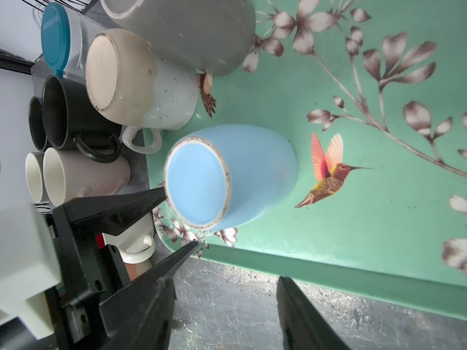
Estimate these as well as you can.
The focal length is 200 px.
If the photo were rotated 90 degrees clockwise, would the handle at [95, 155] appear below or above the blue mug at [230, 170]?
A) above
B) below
A
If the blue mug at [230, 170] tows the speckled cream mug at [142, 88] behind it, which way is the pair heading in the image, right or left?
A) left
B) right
B
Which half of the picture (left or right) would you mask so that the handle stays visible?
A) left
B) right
B
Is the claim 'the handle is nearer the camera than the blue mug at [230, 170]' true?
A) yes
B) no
B
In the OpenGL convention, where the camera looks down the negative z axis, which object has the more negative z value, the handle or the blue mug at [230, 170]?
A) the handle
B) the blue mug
A
